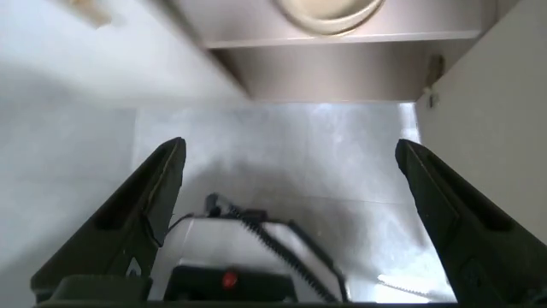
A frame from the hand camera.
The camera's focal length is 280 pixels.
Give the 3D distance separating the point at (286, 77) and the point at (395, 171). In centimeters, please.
They're about 38.9 cm apart.
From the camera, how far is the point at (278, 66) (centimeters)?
It's roughly 71.2 cm from the lens.
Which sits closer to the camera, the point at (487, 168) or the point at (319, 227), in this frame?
Closer: the point at (487, 168)
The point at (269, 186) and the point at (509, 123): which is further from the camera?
It's the point at (269, 186).
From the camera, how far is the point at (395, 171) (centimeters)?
The point at (395, 171) sits about 75.8 cm away.
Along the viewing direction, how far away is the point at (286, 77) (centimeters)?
71.3 cm, roughly.
